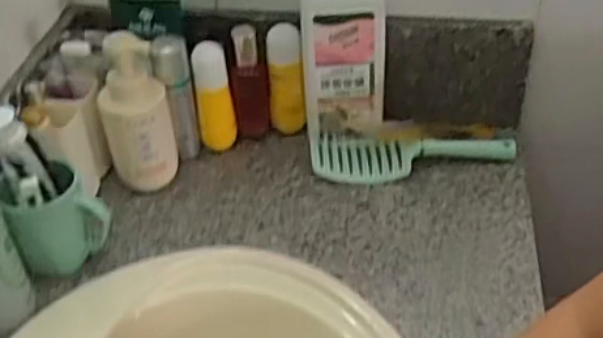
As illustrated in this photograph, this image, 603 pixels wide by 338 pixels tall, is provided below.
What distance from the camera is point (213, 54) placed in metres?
0.894

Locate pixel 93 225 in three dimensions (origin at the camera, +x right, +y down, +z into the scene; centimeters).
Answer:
(-22.4, 6.0, 80.7)

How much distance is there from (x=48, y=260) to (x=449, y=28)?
54.3cm

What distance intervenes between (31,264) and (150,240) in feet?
0.418

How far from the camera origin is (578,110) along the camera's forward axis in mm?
956

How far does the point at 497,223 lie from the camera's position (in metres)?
0.861

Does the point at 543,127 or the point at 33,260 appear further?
the point at 543,127

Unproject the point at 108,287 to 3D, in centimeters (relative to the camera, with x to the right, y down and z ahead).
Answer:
(-20.0, 12.4, 78.2)

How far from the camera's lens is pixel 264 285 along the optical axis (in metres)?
0.797

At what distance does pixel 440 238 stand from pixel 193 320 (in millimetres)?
288

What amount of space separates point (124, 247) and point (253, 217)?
0.151 metres

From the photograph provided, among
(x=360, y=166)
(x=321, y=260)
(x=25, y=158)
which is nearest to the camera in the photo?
(x=25, y=158)

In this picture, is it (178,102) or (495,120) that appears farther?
(495,120)

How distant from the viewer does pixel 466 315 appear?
762 mm

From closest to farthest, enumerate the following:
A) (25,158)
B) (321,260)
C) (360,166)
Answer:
(25,158)
(321,260)
(360,166)

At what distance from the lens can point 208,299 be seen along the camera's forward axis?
2.591 feet

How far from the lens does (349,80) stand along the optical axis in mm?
901

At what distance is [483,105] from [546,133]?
0.292 feet

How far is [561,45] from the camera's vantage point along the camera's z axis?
2.974 feet

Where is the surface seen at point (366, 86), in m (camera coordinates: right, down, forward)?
(0.079, -0.100, 0.907)

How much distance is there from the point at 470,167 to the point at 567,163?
0.155 metres

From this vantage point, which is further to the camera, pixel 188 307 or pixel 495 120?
pixel 495 120

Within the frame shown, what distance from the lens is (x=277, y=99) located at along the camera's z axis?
3.127ft
